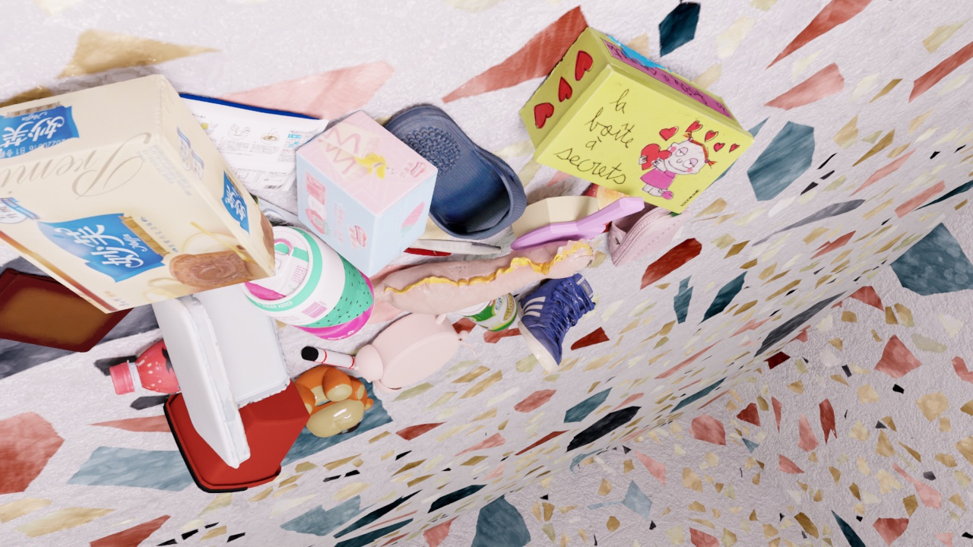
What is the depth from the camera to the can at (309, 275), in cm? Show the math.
Edges: (274, 248), (373, 301)
True size parallel to the image plane ~ 11.5 cm
Size in the image = sqrt((373 - 274)**2 + (301 - 248)**2) = 112 px
Focal length ~ 700 px
Depth = focal length * true size / size in the image = 700 * 11.5 / 112 = 71.9 cm
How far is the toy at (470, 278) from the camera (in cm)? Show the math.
Edges: (374, 294), (594, 257)
True size parallel to the image plane ~ 26.9 cm
Size in the image = sqrt((594 - 374)**2 + (294 - 257)**2) = 223 px
Depth = focal length * true size / size in the image = 700 * 26.9 / 223 = 84.4 cm
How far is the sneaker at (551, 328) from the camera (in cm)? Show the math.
Edges: (581, 275), (533, 354)
True size parallel to the image plane ~ 14.0 cm
Size in the image = sqrt((581 - 533)**2 + (354 - 275)**2) = 92 px
Depth = focal length * true size / size in the image = 700 * 14.0 / 92 = 106.5 cm
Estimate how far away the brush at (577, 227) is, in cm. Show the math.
Edges: (512, 249), (644, 202)
True size parallel to the image plane ~ 16.4 cm
Size in the image = sqrt((644 - 512)**2 + (249 - 202)**2) = 140 px
Depth = focal length * true size / size in the image = 700 * 16.4 / 140 = 82.0 cm
